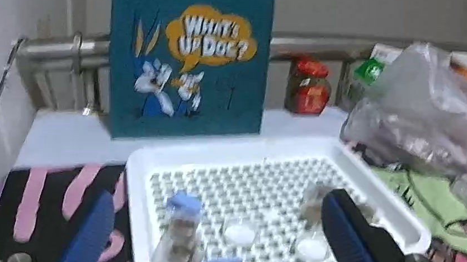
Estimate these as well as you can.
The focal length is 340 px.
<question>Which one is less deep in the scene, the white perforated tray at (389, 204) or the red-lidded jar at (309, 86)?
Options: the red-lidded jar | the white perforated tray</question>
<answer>the white perforated tray</answer>
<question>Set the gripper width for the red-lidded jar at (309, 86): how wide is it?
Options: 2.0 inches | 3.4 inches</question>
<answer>3.4 inches</answer>
